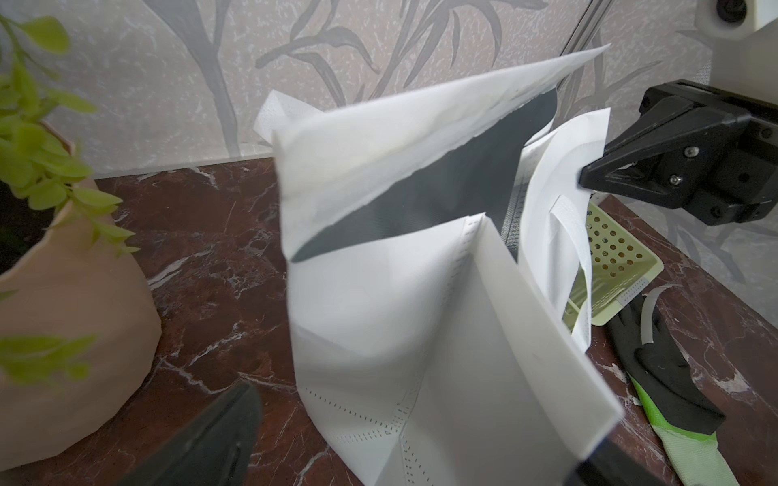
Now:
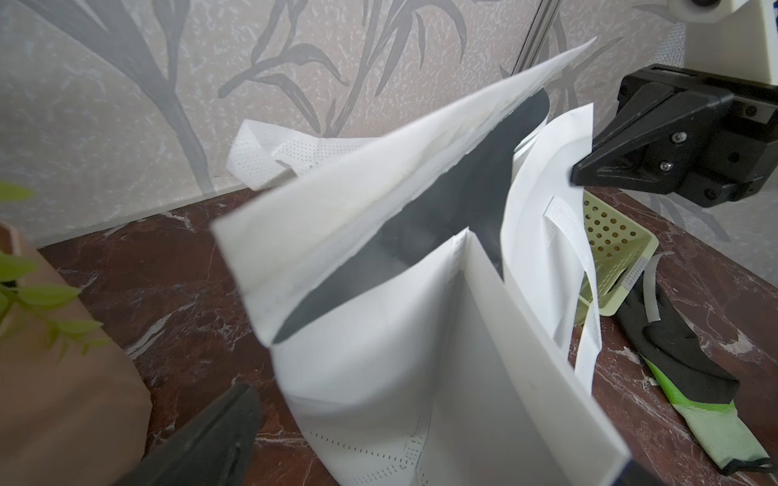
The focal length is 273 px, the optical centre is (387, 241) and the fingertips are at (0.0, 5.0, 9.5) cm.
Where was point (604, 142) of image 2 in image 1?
[616, 148]
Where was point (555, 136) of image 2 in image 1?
[570, 136]
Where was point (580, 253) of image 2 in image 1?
[579, 251]
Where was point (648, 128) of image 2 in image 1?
[661, 139]
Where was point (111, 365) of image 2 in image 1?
[134, 283]
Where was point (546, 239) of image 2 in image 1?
[549, 235]
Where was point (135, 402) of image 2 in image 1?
[149, 325]
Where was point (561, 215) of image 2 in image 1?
[565, 213]
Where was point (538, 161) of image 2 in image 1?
[552, 160]
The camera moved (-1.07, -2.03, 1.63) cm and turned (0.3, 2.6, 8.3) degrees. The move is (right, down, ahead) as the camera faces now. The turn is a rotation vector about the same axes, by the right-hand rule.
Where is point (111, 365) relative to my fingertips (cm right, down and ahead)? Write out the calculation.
Match in image 1: (134, 283)
Lens distortion: small, but non-square pixels can throw off triangulation
Depth by eye ≈ 19.0 cm
Right of the camera ≈ -19.3 cm
Down from the camera ≈ 8.1 cm
Offset = (right, down, depth) - fingertips = (-19.3, 8.1, 19.0) - (0.0, 5.0, 9.5) = (-19.3, 3.1, 9.5) cm
Between the fingers? no
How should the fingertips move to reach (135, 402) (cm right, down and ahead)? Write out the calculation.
Match in image 1: (149, 325)
Lens distortion: small, but non-square pixels can throw off triangulation
Depth by eye ≈ 22.1 cm
Right of the camera ≈ -20.5 cm
Down from the camera ≈ 12.3 cm
Offset = (right, down, depth) - fingertips = (-20.5, 12.3, 22.1) - (0.0, 5.0, 9.5) = (-20.5, 7.3, 12.6) cm
Between the fingers? no
